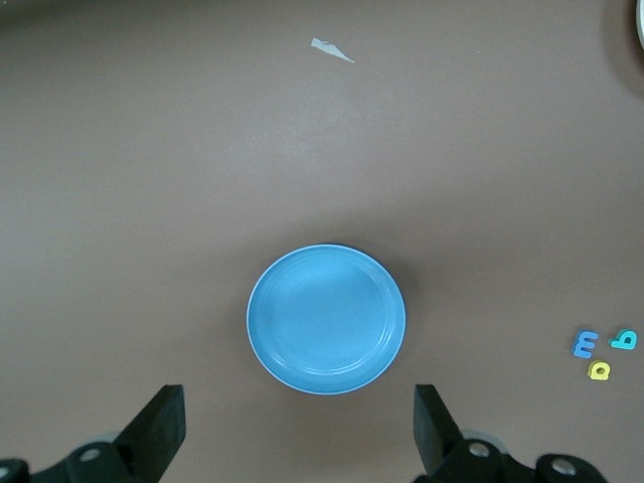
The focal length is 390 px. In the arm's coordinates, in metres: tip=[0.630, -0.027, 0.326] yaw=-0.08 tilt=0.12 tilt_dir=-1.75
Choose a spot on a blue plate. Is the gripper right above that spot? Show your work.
Blue plate: at (325, 317)
Spot straight below the gripper: (320, 240)
Offset right in the image: about 0.006 m
Offset up in the image: about -0.099 m
Image right, in the arm's axes = (cos(yaw), sin(yaw)) = (cos(-0.08), sin(-0.08)) = (0.997, -0.080)
Image up, in the arm's axes = (-sin(yaw), cos(yaw)) = (0.080, 0.997)
Move = offset right * image right + offset up * image up = 0.006 * (0.997, -0.080) + (-0.099) * (0.080, 0.997) = (-0.002, -0.099) m
Goal = tip + move = (0.630, -0.027) + (-0.002, -0.099) = (0.628, -0.126) m
Length of the move = sqrt((-0.002)^2 + (-0.099)^2) = 0.099 m
Lined up (within 0.02 m)? 0.099 >= 0.02, so no
